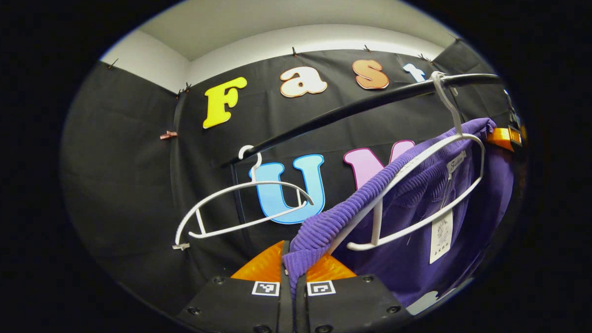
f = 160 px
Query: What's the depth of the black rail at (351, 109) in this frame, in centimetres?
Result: About 17.3 centimetres.
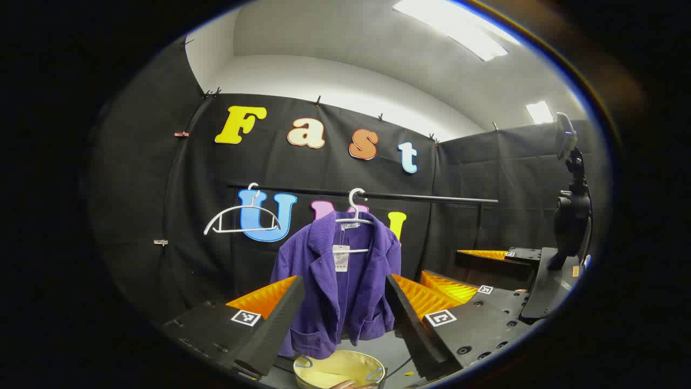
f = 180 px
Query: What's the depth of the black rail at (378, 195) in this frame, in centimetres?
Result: About 43.9 centimetres.
